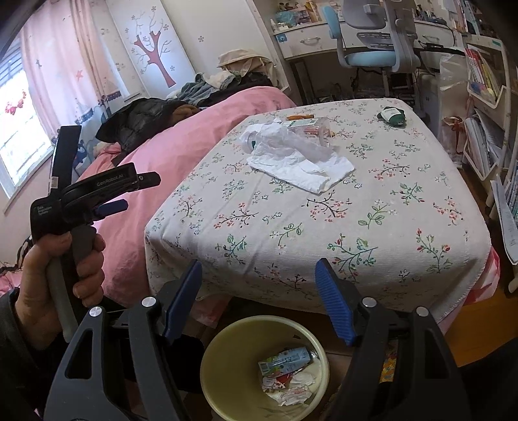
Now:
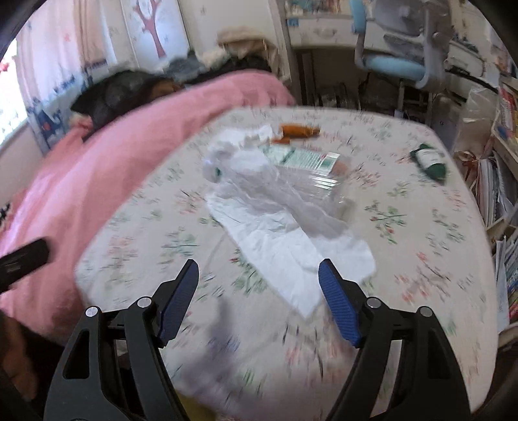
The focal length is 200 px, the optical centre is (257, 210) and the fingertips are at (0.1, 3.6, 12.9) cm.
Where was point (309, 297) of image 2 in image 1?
[317, 182]
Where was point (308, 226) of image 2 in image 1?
[311, 158]
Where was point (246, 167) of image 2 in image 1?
[270, 132]
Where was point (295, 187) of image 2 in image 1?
[298, 133]
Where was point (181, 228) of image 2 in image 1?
[232, 179]
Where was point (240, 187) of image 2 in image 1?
[268, 144]
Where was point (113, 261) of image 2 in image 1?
[184, 207]
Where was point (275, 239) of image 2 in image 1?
[293, 168]
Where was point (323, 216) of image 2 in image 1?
[317, 146]
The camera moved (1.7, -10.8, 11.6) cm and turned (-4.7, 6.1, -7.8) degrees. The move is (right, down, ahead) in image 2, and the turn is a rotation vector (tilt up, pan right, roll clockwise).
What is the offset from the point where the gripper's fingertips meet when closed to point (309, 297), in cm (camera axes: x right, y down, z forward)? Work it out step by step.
In image 1: (317, 182)
Lens distortion: too large to triangulate
Depth by eye ≈ 13.6 cm
Right of the camera ≈ 3.8 cm
Down from the camera ≈ 6.5 cm
Offset = (right, down, depth) - fingertips = (3.8, 6.5, 13.6) - (0.1, 3.6, 12.9) = (3.7, 2.9, 0.7) cm
Between the fingers? no
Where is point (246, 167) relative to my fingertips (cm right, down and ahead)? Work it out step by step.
In image 1: (270, 132)
Lens distortion: too large to triangulate
Depth by eye ≈ 16.4 cm
Right of the camera = (x - centre x) * depth / focal length = (246 - 257) * 16.4 / 200 = -0.9 cm
Down from the camera = (y - centre y) * depth / focal length = (167 - 210) * 16.4 / 200 = -3.5 cm
Offset = (right, down, depth) - fingertips = (-0.9, -3.5, 16.4) - (0.1, 3.6, 12.9) = (-1.0, -7.1, 3.5) cm
Between the fingers? no
